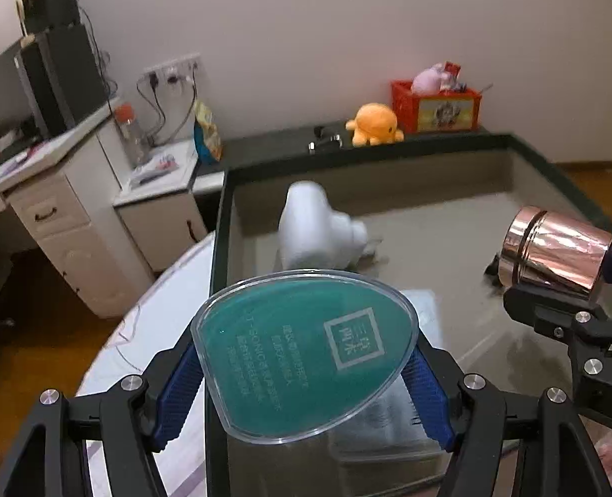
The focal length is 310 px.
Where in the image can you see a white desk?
(32, 191)

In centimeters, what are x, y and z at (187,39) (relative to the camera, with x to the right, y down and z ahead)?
(-43.6, -77.0, 88.7)

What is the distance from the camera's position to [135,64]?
2.966 feet

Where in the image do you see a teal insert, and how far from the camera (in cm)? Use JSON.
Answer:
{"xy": [307, 356], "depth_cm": 8.4}

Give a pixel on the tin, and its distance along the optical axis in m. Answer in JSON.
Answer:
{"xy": [557, 256], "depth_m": 0.098}

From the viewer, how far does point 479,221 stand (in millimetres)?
234

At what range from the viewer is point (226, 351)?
0.268 ft

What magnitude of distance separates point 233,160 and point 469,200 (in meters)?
0.93

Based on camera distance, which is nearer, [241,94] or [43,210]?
[43,210]

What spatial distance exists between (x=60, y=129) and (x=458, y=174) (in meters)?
1.10

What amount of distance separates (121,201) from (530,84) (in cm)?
192.4

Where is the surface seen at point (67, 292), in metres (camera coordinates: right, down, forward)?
(-1.208, 0.236, 1.215)

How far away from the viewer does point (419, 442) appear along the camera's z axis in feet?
0.40

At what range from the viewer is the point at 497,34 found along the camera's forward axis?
3.081ft

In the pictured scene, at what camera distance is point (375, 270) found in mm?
211

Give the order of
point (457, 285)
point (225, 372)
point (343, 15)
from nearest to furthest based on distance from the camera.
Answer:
point (225, 372)
point (457, 285)
point (343, 15)

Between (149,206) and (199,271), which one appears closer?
(199,271)

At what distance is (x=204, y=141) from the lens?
995 millimetres

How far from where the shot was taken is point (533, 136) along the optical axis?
131.7cm

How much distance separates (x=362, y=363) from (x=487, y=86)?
5.113 feet
